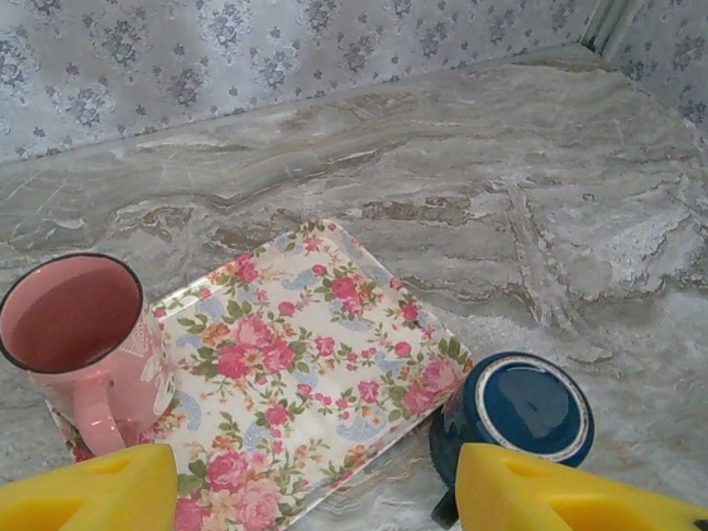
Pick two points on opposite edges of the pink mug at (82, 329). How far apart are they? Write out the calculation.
Real size ≈ 13.2 cm
Endpoints: (30, 271), (160, 414)
Size in the image = √((160 - 30)² + (414 - 271)²) = 193 px
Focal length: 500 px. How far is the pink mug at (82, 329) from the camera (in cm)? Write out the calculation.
Distance = focal length × real size / size in the image = 500 × 13.2 / 193 = 34.2 cm
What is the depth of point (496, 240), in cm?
50.5
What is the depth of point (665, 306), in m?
0.461
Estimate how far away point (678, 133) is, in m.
0.624
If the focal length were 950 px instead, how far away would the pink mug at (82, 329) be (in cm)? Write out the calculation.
Distance = focal length × real size / size in the image = 950 × 13.2 / 193 = 65.0 cm
